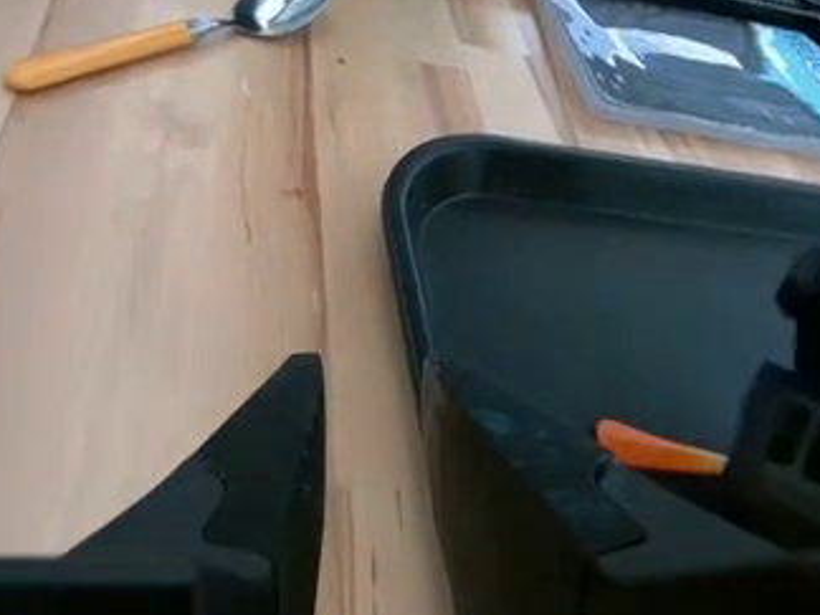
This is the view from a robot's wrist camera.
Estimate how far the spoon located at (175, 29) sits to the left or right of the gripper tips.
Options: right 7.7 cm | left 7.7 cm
left 7.7 cm
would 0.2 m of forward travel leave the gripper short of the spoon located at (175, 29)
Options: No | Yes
Yes
